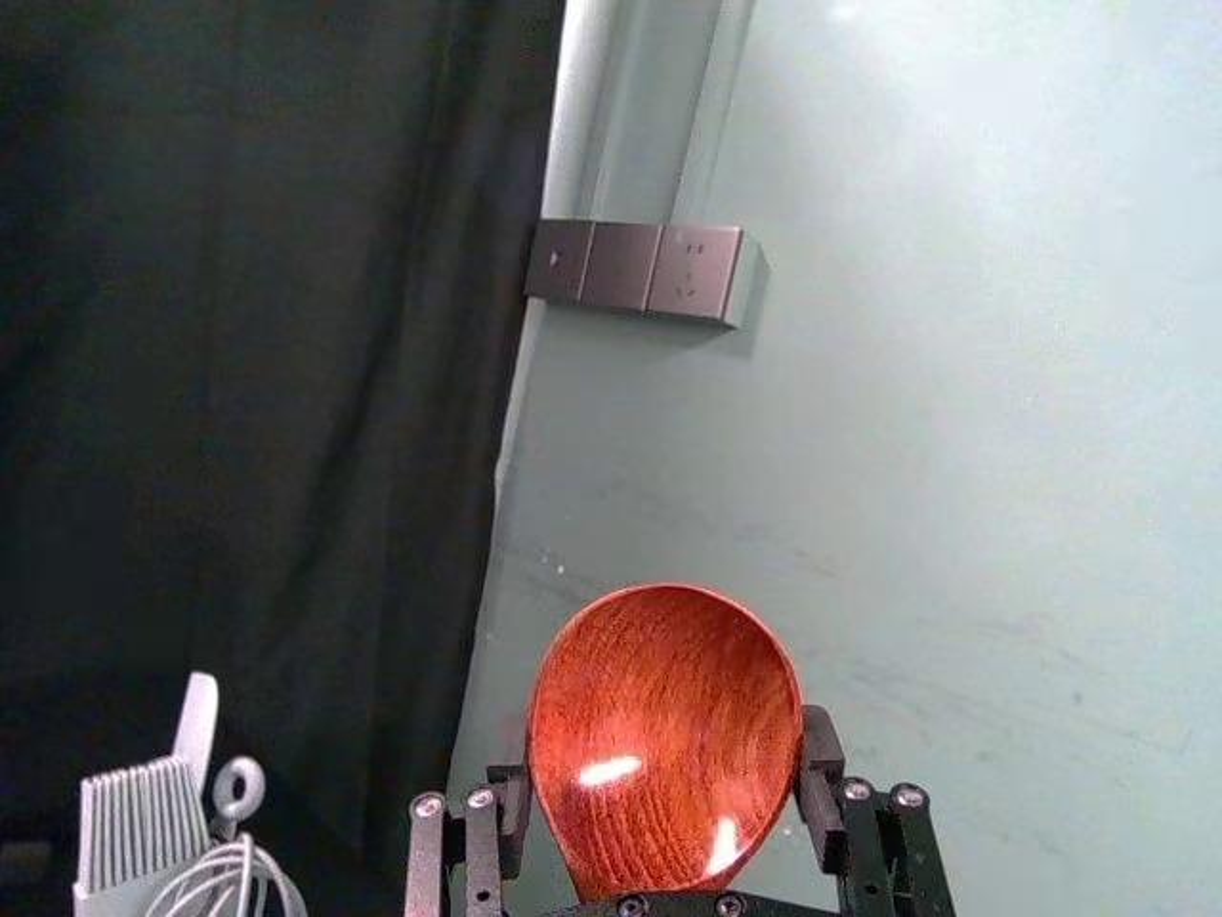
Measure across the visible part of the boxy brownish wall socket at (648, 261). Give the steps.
Actual size ≈ 8.6 cm
Edges: (641, 312), (654, 223)
Size in the image = √((654 - 641)² + (312 - 223)²) = 90 px
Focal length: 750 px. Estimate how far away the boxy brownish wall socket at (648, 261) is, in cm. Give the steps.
Distance = focal length · actual size / size in the image = 750 · 8.6 / 90 = 71.7 cm
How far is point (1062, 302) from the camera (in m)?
0.559
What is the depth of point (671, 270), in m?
0.718
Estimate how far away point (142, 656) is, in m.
0.752
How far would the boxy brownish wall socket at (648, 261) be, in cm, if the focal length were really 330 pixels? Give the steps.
Distance = focal length · actual size / size in the image = 330 · 8.6 / 90 = 31.5 cm
